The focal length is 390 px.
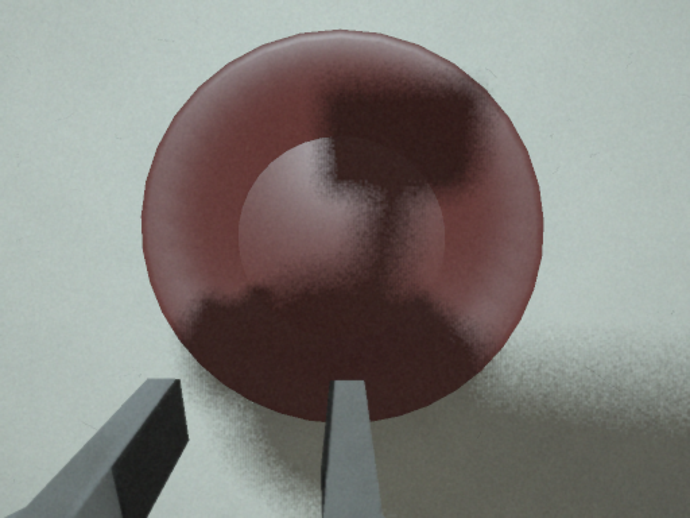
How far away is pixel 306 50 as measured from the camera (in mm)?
144

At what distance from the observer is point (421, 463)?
212mm

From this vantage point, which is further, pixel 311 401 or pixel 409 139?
pixel 311 401

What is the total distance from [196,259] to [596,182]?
0.579 feet

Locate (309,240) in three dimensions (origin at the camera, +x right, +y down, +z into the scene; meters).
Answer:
(-0.016, -0.008, 0.177)

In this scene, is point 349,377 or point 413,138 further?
point 349,377

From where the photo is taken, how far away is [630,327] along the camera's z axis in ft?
0.614

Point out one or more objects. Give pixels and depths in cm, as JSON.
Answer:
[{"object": "plate", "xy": [342, 224], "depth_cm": 17.4}]

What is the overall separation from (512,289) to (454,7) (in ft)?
0.377

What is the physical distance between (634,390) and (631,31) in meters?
0.163

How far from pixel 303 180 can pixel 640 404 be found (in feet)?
0.653

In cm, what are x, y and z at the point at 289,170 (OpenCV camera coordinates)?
(-2.4, -3.8, 16.9)

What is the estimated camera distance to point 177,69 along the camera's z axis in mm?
164

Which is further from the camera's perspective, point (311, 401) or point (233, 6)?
point (311, 401)

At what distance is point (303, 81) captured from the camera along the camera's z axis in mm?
150

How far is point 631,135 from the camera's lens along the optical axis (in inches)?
6.47

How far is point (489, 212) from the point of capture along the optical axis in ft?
0.533

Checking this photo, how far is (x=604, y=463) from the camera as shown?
8.19 inches
